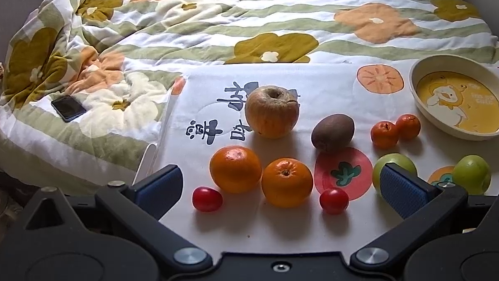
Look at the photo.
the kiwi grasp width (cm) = 6
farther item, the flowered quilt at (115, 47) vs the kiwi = flowered quilt
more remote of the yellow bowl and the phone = phone
